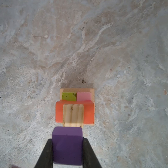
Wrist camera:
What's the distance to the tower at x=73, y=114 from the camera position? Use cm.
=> 12.8 cm
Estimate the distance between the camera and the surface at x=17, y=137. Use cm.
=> 20.3 cm
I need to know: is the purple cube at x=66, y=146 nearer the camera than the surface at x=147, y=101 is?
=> yes
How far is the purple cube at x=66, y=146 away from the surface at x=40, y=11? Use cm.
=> 26.4 cm
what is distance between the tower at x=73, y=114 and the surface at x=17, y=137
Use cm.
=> 18.7 cm
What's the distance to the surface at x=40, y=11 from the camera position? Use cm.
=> 21.5 cm
